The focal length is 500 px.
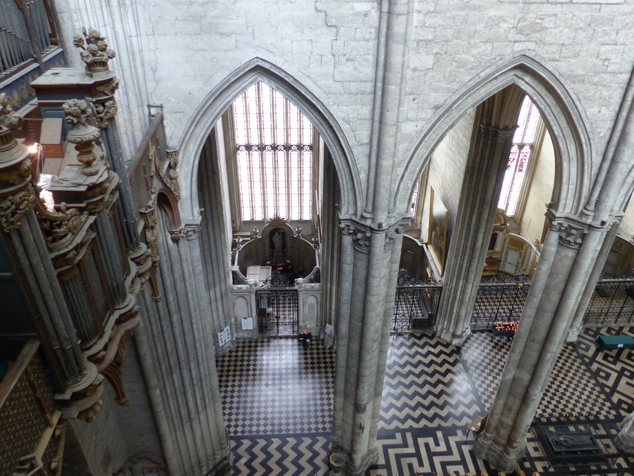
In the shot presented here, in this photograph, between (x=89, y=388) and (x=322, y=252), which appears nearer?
(x=89, y=388)

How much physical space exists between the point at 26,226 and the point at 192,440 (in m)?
6.46

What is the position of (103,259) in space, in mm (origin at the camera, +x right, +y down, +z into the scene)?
(-1522, 155, 3595)

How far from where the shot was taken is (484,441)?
9.16 m

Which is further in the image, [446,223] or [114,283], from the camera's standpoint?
[446,223]

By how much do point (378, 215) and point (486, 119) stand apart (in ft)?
15.3

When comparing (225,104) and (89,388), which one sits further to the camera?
(225,104)

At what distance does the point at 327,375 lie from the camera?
11.2 metres

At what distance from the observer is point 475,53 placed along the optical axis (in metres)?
5.84

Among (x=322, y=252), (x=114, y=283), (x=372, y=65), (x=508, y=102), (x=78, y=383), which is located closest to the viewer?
(x=78, y=383)

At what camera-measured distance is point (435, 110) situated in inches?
240

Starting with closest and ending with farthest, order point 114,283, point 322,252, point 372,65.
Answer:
point 114,283 < point 372,65 < point 322,252

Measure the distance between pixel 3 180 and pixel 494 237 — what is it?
14872 millimetres

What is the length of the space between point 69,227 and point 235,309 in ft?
29.9

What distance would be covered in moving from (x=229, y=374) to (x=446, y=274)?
5.44 metres

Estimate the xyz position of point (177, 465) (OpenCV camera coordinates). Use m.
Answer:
(-2.17, 3.52, 7.80)

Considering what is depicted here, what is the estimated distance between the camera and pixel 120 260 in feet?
12.8

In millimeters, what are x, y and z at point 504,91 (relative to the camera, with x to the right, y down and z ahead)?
(3472, -2717, 9356)

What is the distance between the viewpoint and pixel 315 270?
1241 centimetres

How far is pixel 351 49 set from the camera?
5782 millimetres

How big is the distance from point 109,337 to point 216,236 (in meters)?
7.03

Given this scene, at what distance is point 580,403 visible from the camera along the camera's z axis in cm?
1062

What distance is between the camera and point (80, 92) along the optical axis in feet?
12.0
